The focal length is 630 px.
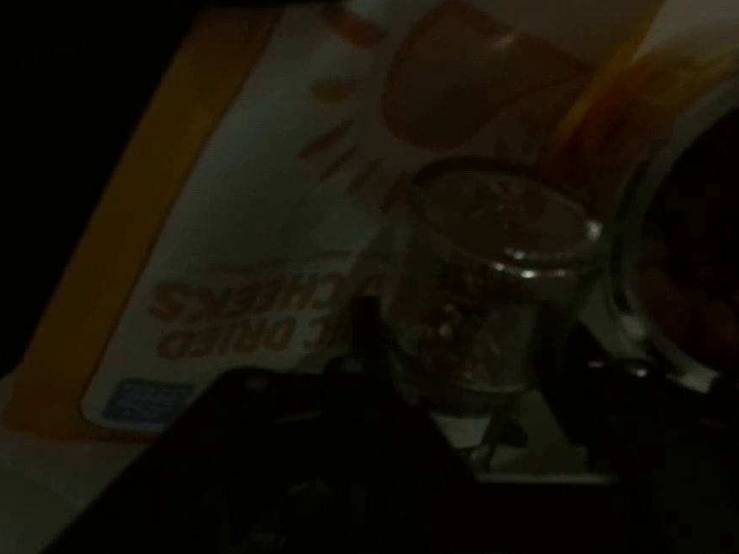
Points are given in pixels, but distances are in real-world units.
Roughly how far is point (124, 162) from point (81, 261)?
26mm

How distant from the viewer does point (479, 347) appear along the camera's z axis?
141 millimetres

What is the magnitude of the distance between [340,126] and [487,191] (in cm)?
3.7

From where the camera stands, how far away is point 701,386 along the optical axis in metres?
0.151

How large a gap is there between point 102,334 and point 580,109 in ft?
0.424

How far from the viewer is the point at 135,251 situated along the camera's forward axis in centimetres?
13.8

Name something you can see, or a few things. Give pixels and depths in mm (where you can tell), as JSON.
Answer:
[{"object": "bright-rimmed round container", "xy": [632, 256]}, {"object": "jar", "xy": [482, 307], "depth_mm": 135}]

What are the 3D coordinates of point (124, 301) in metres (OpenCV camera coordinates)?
(-0.057, 0.006, 0.144)

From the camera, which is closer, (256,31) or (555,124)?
(256,31)

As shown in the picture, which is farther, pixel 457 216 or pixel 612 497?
pixel 457 216

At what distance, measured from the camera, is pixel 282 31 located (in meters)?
0.121

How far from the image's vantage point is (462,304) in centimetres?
13.7

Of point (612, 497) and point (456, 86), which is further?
point (456, 86)

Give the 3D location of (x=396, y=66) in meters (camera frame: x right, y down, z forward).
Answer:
(0.006, -0.045, 0.135)

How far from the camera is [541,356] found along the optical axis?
0.144m

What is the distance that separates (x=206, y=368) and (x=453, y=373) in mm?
63

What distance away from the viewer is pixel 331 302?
0.539 feet

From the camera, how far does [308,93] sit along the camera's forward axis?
0.426 ft
